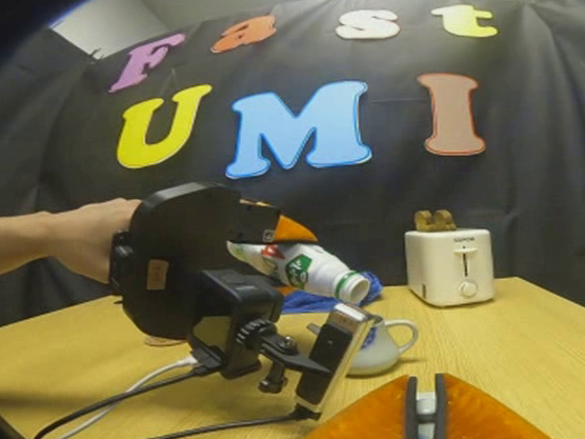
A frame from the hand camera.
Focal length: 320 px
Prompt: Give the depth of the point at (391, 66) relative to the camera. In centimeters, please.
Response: 74.7 cm

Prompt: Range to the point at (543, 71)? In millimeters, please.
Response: 585 mm

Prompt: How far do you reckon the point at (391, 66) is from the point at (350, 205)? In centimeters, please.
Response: 45.9 cm

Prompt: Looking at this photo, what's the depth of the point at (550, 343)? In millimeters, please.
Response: 259 mm

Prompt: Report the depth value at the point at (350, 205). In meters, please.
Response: 0.765 m

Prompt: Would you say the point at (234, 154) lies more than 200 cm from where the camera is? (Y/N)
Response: N

